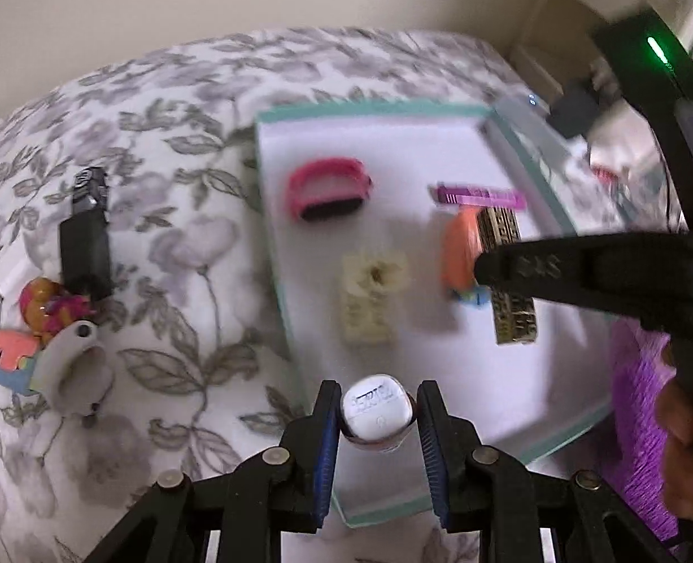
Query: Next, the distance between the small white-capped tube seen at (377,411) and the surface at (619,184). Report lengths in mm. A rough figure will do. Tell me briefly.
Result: Approximately 451 mm.
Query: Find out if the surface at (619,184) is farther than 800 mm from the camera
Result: no
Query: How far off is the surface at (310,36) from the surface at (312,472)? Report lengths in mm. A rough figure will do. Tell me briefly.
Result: ~491 mm
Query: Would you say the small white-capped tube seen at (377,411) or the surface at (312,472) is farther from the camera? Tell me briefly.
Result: The small white-capped tube seen at (377,411) is the more distant one.
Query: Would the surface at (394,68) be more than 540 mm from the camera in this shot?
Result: no
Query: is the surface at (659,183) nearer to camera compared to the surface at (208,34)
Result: yes
